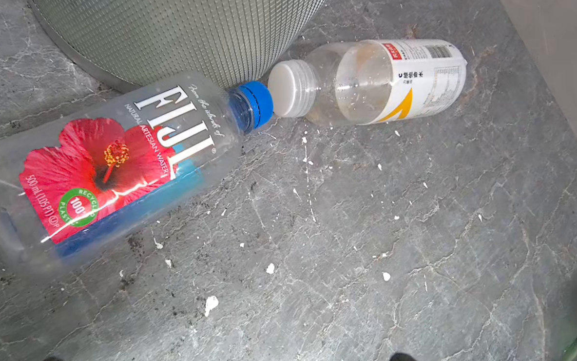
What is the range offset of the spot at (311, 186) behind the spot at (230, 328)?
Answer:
Roughly 2.9 inches.
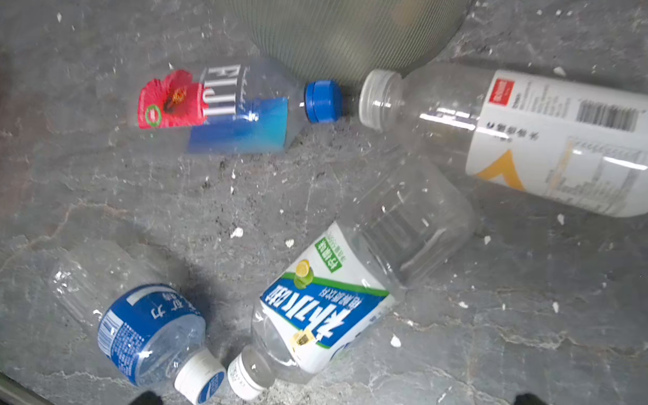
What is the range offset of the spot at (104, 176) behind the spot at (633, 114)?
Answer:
Roughly 8.1 inches.
